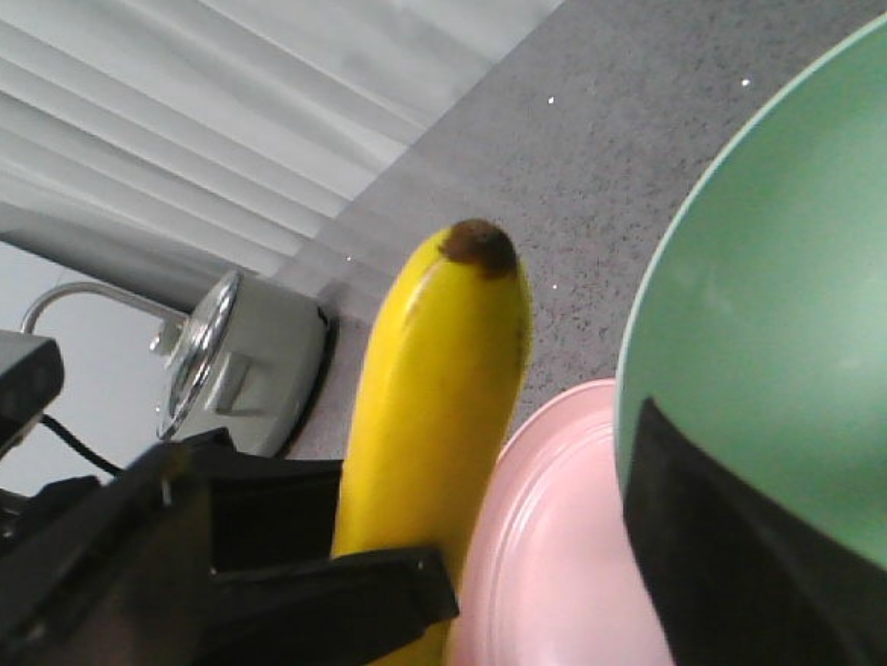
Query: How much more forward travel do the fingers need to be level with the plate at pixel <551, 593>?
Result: The plate at pixel <551, 593>: 209 millimeters.
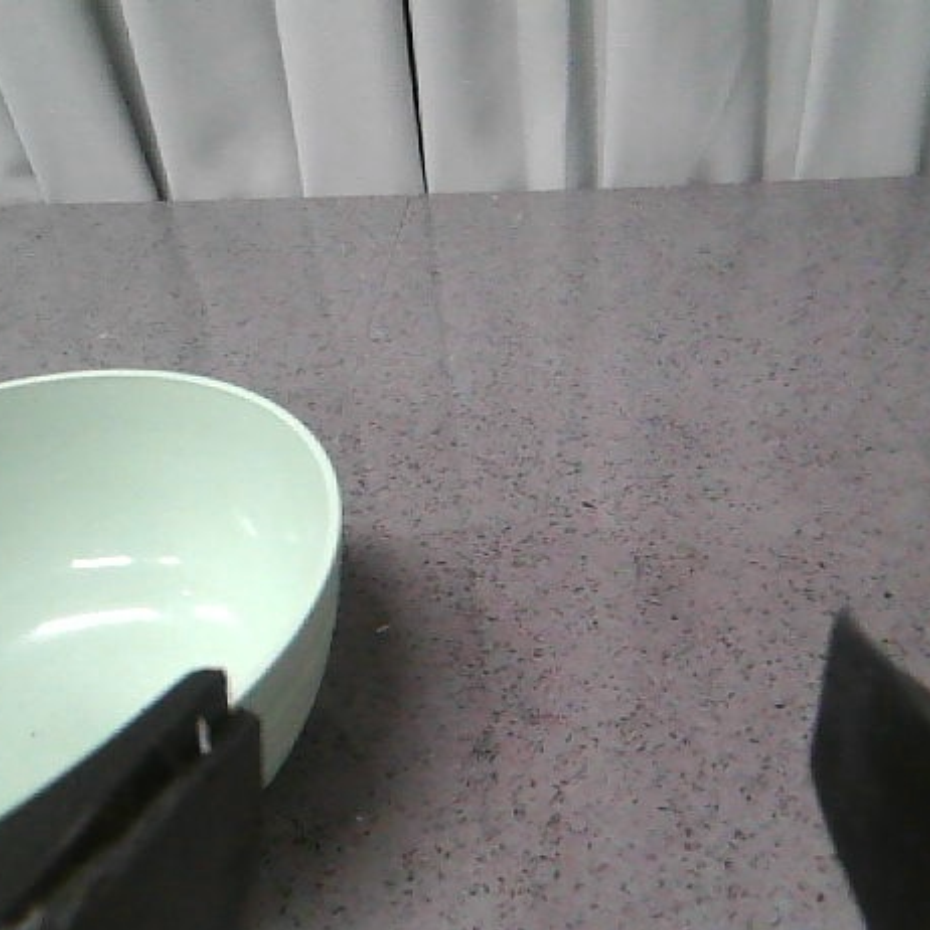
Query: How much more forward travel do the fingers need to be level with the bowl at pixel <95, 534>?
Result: The bowl at pixel <95, 534>: 245 millimeters.
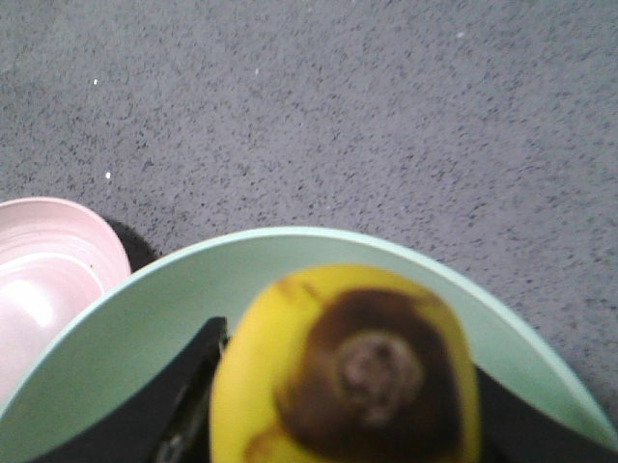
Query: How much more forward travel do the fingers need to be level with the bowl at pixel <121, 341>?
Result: The bowl at pixel <121, 341>: 60 millimeters.
